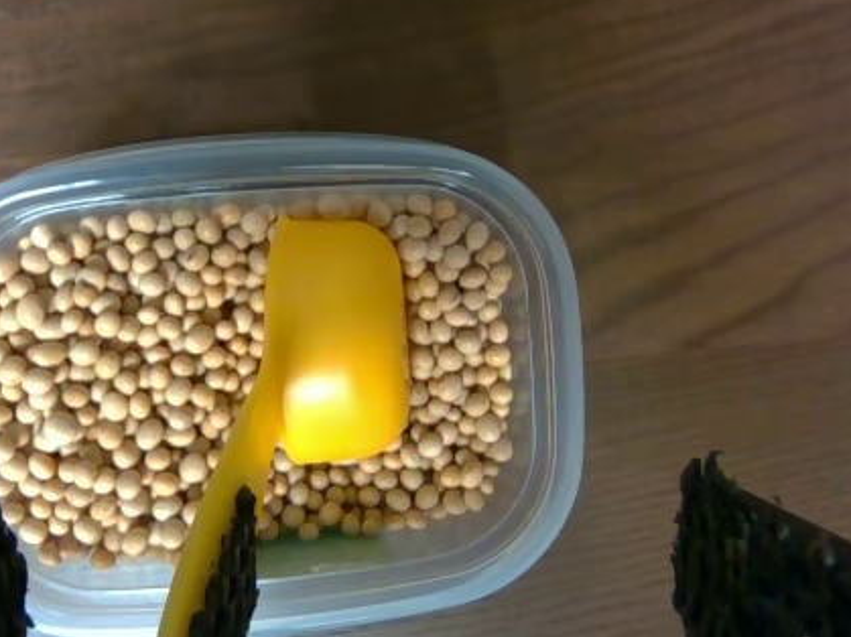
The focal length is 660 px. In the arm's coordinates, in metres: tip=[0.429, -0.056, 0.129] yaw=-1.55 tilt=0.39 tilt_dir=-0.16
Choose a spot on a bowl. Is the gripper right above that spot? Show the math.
Bowl: at (338, 581)
Where the gripper would land: (310, 449)
Offset right in the picture ≈ 0.008 m
Offset up in the picture ≈ -0.037 m
Picture right, in the arm's axes = (cos(yaw), sin(yaw)) = (cos(-1.55), sin(-1.55)) = (0.021, -1.000)
Picture up, in the arm's axes = (-sin(yaw), cos(yaw)) = (1.000, 0.021)
Move = offset right × picture right + offset up × picture up = 0.008 × (0.021, -1.000) + (-0.037) × (1.000, 0.021) = (-0.037, -0.009) m
Goal = tip + move = (0.429, -0.056) + (-0.037, -0.009) = (0.392, -0.065) m
Distance to move = √((-0.037)² + (-0.009)²) = 0.038 m
Lined up (within 0.02 m)? 0.038 ≥ 0.02, so no
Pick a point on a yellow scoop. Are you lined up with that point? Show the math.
Yellow scoop: at (323, 404)
Where the gripper would land: (310, 449)
Offset right in the picture ≈ 0.003 m
Offset up in the picture ≈ 0.011 m
Picture right, in the arm's axes = (cos(yaw), sin(yaw)) = (cos(-1.55), sin(-1.55)) = (0.021, -1.000)
Picture up, in the arm's axes = (-sin(yaw), cos(yaw)) = (1.000, 0.021)
Move = offset right × picture right + offset up × picture up = 0.003 × (0.021, -1.000) + 0.011 × (1.000, 0.021) = (0.011, -0.003) m
Goal = tip + move = (0.429, -0.056) + (0.011, -0.003) = (0.440, -0.059) m
Distance to move = √(0.011² + (-0.003)²) = 0.011 m
Lined up (within 0.02 m)? 0.011 < 0.02, so yes
